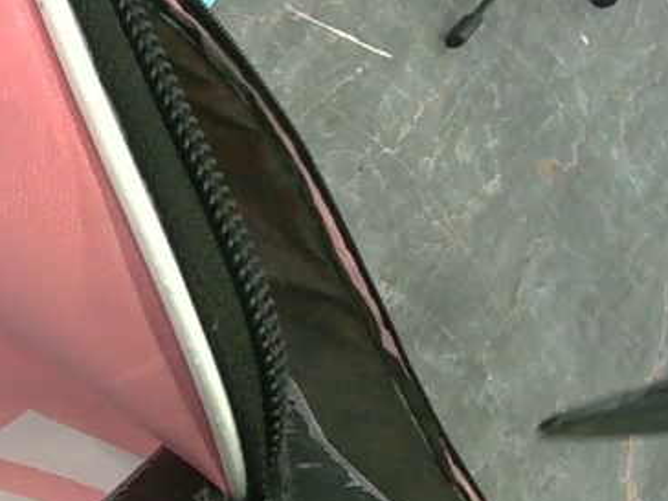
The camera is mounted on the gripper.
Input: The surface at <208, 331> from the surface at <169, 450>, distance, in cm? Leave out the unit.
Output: 2.4
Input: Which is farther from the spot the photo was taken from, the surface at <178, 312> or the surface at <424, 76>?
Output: surface at <424, 76>
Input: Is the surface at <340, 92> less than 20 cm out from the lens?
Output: No
